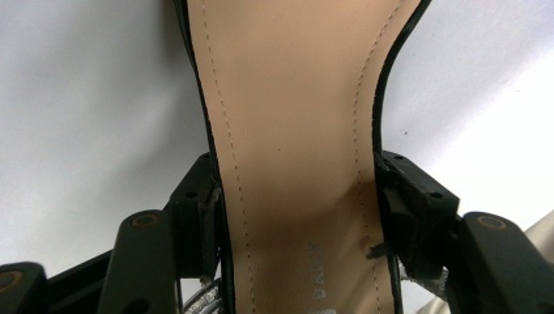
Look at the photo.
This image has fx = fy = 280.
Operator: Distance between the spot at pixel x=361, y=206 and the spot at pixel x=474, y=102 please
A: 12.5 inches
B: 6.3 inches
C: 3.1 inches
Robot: C
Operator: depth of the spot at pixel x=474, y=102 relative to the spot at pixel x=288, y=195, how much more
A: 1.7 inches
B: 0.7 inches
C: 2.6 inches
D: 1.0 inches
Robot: A
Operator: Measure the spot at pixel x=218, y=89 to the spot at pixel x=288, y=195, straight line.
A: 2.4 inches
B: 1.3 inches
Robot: B
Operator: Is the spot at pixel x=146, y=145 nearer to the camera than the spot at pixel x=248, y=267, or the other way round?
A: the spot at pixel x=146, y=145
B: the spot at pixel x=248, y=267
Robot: B
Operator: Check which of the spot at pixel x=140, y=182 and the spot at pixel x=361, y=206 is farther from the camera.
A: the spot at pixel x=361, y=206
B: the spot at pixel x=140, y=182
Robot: B
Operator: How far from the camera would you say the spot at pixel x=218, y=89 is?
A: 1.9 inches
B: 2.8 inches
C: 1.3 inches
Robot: B
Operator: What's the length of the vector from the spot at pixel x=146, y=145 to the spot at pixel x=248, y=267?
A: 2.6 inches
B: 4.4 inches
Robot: A
